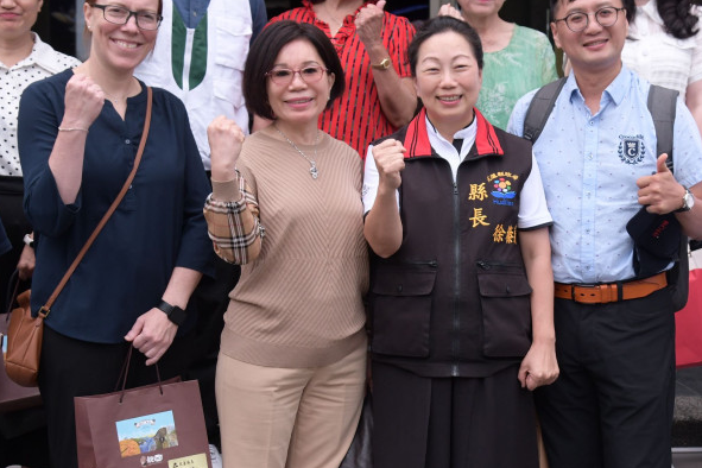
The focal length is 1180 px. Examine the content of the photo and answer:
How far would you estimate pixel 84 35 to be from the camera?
31.9 ft

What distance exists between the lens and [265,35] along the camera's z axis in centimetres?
339

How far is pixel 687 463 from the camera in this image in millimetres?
4421

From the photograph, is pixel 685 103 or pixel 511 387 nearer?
pixel 511 387

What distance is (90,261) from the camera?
3.26 m

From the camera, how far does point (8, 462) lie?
13.1 feet

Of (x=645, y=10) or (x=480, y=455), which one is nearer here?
(x=480, y=455)

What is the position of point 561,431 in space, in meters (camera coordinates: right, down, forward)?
(0.63, 0.59, 3.48)

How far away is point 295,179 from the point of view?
3346mm

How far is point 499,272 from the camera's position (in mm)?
3312

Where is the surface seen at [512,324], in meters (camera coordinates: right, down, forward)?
(0.46, 0.26, 3.31)

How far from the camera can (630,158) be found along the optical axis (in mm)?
3380

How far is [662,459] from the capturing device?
340cm

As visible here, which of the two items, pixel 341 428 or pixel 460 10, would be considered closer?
pixel 341 428

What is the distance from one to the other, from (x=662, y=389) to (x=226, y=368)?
49.8 inches

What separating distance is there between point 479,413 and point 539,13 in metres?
7.11

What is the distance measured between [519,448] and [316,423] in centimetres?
60

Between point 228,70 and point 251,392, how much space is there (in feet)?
4.00

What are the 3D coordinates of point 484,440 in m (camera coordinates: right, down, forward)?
(0.38, 0.59, 3.34)

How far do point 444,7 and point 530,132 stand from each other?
0.58 meters

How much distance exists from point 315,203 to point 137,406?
74cm
